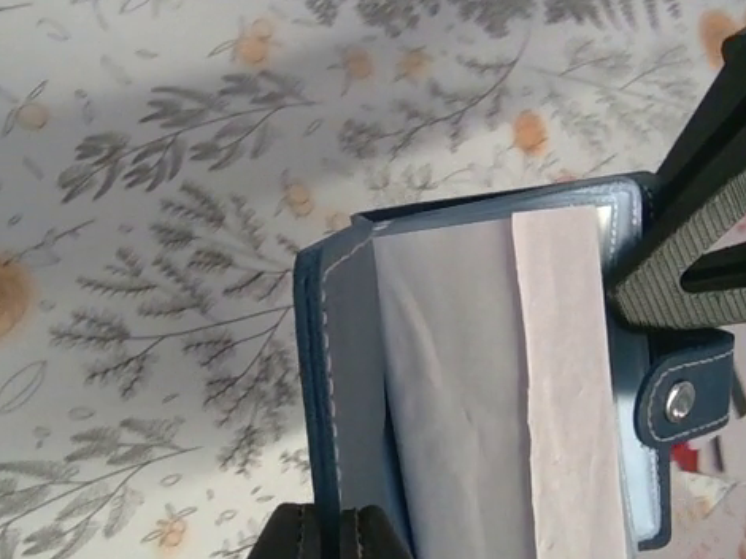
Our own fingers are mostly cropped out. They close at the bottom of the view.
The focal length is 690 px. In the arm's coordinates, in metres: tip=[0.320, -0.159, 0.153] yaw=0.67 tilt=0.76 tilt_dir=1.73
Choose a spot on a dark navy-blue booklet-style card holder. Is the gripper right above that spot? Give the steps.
Dark navy-blue booklet-style card holder: at (659, 359)
Spot straight below the gripper: (331, 542)
Gap right in the picture ≈ 0.089 m
Gap up in the picture ≈ 0.030 m
Picture right, in the arm's axes = (cos(yaw), sin(yaw)) = (cos(0.67), sin(0.67)) = (0.784, 0.621)
Picture up, in the arm's axes = (-sin(yaw), cos(yaw)) = (-0.621, 0.784)
Move = gap right * picture right + gap up * picture up = 0.089 * (0.784, 0.621) + 0.030 * (-0.621, 0.784) = (0.051, 0.079) m
Target = tip + move = (0.320, -0.159) + (0.051, 0.079) = (0.371, -0.080) m
Length of the move = sqrt(0.051^2 + 0.079^2) = 0.094 m
Lined up (within 0.02 m)? 0.094 >= 0.02, so no
